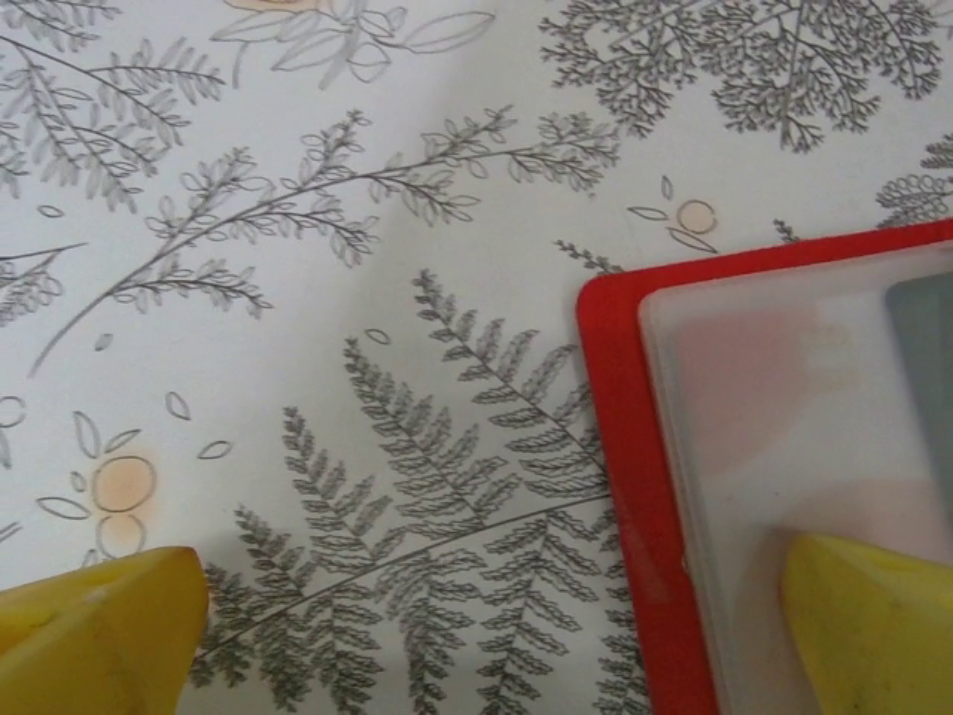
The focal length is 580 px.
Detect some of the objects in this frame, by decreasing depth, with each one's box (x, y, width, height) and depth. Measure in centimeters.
- translucent plastic container: [640, 243, 313, 472]; 10.3 cm
- red plastic tray: [578, 219, 375, 496]; 10.0 cm

